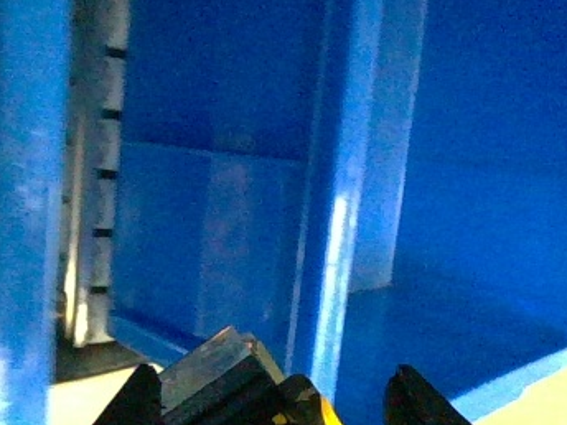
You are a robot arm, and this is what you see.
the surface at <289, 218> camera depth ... 11in
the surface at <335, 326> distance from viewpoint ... 11in
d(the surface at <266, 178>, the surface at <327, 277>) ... 2in
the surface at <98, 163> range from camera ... 15in
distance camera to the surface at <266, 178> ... 11in
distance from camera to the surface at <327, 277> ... 10in
